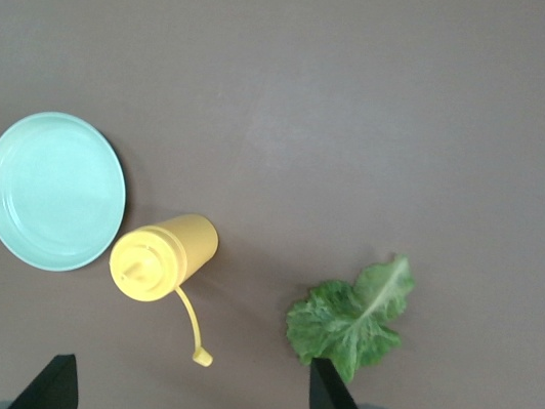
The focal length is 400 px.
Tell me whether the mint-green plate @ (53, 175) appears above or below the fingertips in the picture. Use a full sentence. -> In the picture, the mint-green plate @ (53, 175) is above the fingertips.
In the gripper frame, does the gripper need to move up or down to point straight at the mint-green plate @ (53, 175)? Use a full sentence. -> In the end effector's frame, the vertical direction toward the mint-green plate @ (53, 175) is up.
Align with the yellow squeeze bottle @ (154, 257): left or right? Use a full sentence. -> Horizontally, the yellow squeeze bottle @ (154, 257) is offset from the gripper to the left.
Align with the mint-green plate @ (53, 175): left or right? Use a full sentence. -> Horizontally, the mint-green plate @ (53, 175) is offset from the gripper to the left.
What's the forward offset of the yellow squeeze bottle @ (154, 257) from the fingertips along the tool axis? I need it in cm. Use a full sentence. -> Ignoring sideways offset, the yellow squeeze bottle @ (154, 257) is ahead of the fingertips along the gripper's axis by 14.6 cm.
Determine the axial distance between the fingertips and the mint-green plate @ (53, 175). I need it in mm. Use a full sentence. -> Along the tool axis, the mint-green plate @ (53, 175) sits beyond the tool tip by 364 mm.
